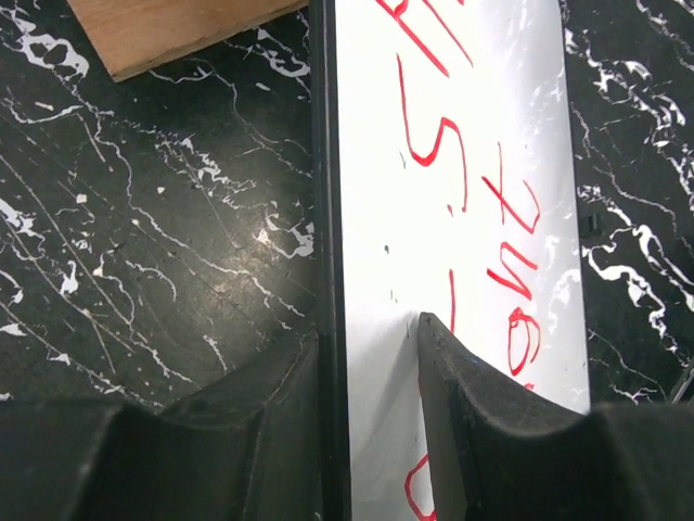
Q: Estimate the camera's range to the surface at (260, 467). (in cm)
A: Around 6.3 cm
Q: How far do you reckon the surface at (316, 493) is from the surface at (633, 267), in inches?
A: Around 14.5 in
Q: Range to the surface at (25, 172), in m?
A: Around 0.313 m
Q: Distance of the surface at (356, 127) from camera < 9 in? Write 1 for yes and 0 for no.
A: 1
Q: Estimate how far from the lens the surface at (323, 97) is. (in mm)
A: Around 126 mm
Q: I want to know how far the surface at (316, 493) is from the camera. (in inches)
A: Around 4.5 in
